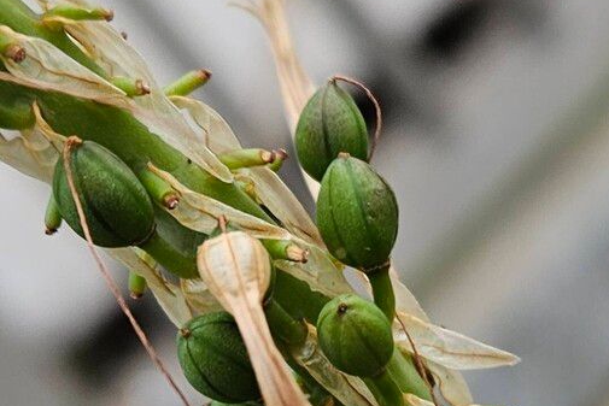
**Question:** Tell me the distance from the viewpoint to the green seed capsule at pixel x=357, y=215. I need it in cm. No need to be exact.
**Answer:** 18 cm.

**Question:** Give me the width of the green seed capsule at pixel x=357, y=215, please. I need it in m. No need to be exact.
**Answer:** 0.01 m.

